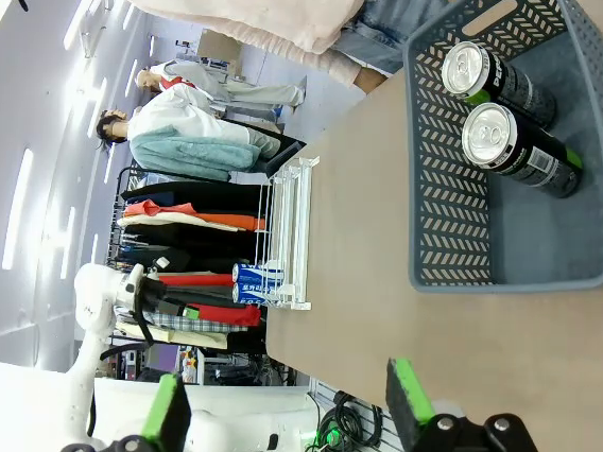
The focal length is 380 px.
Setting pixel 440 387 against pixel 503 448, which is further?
pixel 440 387

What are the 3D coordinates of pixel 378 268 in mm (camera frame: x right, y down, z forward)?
(133, 74, 653)

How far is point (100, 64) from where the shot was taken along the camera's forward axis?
4128 millimetres

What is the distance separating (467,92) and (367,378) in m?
0.49

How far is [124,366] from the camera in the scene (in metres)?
3.21

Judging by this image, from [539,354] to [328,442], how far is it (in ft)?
2.31

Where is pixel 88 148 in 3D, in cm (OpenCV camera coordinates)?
(-269.5, -101.8, 430.7)

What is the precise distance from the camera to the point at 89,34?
3.62m

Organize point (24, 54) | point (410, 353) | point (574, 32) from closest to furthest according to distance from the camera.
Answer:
point (574, 32), point (410, 353), point (24, 54)

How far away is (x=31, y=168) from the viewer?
3.05m

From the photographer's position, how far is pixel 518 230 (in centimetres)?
39.6

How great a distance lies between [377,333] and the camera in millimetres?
627

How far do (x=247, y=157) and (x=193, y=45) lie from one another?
14.834 ft

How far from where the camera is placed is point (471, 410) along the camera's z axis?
40.8 cm

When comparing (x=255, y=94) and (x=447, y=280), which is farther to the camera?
(x=255, y=94)

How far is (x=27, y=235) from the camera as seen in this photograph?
309.5cm

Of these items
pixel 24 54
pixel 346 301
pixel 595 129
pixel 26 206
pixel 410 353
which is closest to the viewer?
pixel 595 129

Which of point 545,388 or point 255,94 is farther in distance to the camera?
point 255,94

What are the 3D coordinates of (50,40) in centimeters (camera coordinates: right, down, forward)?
(-245.3, -186.0, 290.0)

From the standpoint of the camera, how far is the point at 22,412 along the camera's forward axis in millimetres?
1224

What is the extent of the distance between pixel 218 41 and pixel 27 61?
2665 mm

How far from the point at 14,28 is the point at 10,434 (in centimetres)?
307.0

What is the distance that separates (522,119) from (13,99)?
3.65 metres
